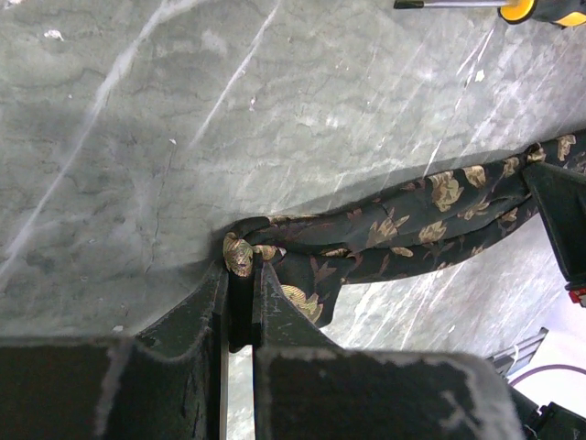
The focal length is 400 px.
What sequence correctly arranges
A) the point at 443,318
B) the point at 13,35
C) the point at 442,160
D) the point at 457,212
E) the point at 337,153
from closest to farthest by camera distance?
the point at 13,35, the point at 337,153, the point at 442,160, the point at 457,212, the point at 443,318

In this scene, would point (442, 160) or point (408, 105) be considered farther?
point (442, 160)

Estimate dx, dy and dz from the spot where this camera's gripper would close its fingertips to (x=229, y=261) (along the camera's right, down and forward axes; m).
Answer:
(-0.005, -0.004, -0.012)

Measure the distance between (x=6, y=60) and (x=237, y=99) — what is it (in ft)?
0.20

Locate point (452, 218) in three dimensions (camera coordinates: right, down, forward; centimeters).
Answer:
(9.9, -0.1, 25.4)

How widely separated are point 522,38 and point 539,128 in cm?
9.5

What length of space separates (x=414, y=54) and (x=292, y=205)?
82 millimetres

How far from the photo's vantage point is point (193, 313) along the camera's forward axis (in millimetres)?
90

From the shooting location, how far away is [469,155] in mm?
244

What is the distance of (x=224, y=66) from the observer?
117mm

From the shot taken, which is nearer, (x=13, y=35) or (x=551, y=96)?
(x=13, y=35)

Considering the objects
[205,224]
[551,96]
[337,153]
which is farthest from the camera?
[551,96]

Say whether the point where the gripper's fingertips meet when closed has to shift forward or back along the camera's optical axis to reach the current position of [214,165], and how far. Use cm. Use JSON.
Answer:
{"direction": "back", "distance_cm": 1.9}

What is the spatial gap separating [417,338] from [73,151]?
30.3cm

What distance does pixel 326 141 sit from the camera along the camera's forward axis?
15.9 centimetres

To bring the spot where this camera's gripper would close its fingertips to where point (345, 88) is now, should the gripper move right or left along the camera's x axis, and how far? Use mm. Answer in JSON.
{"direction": "right", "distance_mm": 38}

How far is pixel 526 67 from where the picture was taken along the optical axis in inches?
9.51

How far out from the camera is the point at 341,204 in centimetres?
18.4

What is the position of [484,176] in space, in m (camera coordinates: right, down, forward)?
(0.120, -0.027, 0.257)

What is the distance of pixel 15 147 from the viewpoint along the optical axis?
90mm

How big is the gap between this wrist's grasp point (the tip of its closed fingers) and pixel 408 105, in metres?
0.10

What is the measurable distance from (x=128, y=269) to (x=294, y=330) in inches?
2.71

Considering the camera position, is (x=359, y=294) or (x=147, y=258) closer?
(x=147, y=258)

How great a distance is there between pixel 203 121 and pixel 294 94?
1.41 inches

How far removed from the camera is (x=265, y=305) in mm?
97

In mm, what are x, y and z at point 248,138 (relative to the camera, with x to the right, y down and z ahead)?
(-15, -28, 134)

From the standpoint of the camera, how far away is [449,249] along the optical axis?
0.27m
